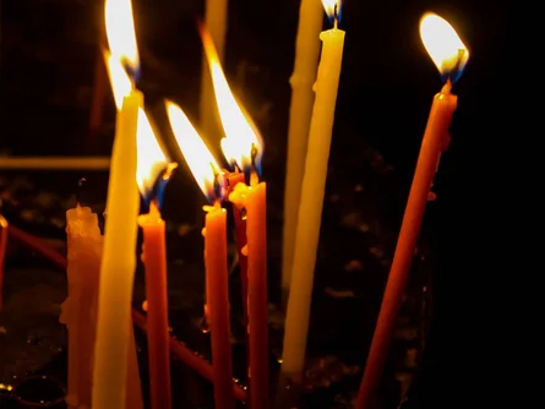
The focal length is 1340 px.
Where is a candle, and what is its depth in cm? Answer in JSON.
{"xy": [314, 176], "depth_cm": 51.9}
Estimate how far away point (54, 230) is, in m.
0.662
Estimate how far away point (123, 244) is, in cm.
40.8
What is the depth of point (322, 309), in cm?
61.1
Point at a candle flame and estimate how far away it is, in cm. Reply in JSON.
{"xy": [233, 115], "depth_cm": 48.5}
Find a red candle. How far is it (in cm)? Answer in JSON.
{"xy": [239, 238], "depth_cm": 50.5}
